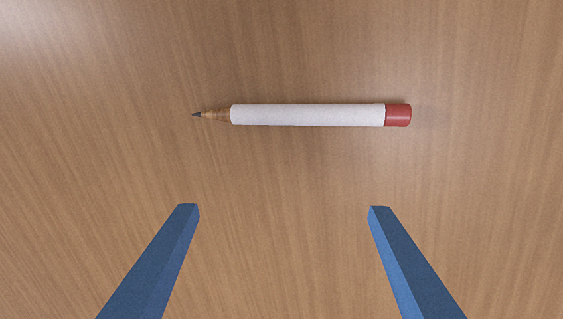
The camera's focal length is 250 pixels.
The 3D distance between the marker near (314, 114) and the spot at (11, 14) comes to 22 cm.
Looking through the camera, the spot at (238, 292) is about 23 cm away.
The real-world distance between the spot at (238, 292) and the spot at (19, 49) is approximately 26 cm.
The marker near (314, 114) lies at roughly 14 cm from the camera.
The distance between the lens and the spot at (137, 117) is 18 cm.
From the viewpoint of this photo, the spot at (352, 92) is 14 cm away.
